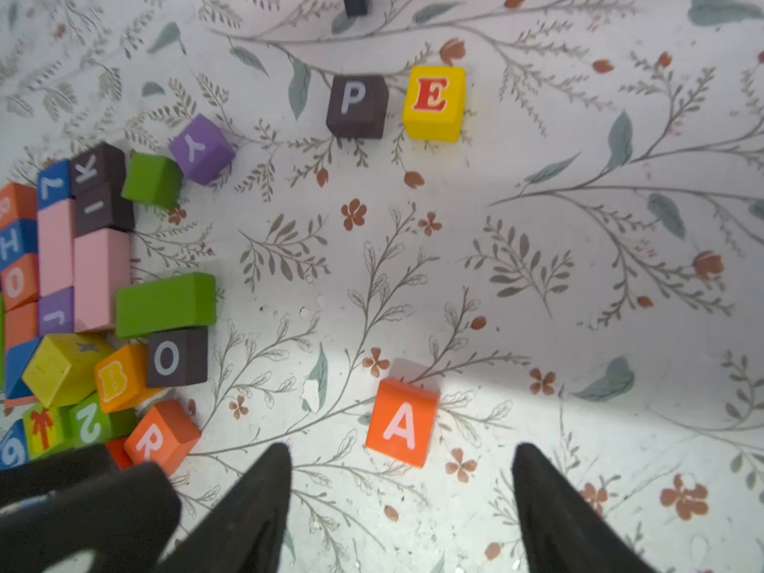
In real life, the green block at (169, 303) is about 0.06 m long.
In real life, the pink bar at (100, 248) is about 0.06 m long.
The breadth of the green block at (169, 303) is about 0.03 m.
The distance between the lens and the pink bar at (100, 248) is 0.22 m.
